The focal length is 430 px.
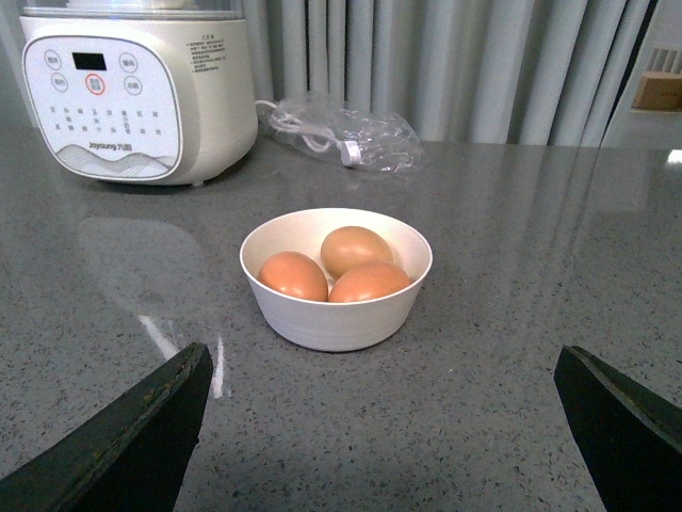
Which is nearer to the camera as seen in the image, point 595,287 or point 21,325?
point 21,325

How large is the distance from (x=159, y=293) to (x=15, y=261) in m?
0.138

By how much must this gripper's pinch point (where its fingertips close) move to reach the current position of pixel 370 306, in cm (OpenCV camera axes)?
(0.7, 0.1, 12.4)

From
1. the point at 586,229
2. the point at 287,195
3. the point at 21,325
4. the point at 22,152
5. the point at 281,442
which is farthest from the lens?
the point at 22,152

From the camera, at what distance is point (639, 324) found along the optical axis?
11.14 inches

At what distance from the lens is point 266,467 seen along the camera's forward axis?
0.189 meters

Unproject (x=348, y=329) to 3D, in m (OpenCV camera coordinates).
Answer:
(0.004, 0.037, 0.234)

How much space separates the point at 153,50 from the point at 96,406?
30.7 cm

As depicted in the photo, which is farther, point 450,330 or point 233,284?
point 233,284

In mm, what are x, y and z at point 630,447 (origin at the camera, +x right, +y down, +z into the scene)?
(53, 34, 77)

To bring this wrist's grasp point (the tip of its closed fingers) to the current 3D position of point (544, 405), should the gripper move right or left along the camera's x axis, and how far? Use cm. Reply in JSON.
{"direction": "right", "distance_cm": 9.9}

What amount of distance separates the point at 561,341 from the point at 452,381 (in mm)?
85

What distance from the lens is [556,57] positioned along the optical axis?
0.623 meters

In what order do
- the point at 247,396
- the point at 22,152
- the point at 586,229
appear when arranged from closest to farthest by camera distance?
the point at 247,396
the point at 586,229
the point at 22,152

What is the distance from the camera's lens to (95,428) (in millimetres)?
70

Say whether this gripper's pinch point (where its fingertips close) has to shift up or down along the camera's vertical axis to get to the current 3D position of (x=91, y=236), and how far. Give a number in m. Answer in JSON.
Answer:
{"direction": "up", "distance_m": 0.045}

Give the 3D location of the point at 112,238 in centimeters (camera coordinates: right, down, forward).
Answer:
(-20.4, -2.0, 37.5)

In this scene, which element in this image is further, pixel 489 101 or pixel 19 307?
pixel 489 101

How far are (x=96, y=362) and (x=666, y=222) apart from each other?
0.523 m

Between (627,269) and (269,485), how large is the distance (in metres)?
0.327

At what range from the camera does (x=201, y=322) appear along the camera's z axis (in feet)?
0.908

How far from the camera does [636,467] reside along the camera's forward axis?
0.249 feet

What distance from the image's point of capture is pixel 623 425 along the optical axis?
7.9cm

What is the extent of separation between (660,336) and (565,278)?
7.5cm

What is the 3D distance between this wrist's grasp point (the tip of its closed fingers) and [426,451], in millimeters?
122

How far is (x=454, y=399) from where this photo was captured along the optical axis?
22.5 centimetres

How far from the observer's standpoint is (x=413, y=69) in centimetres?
65.2
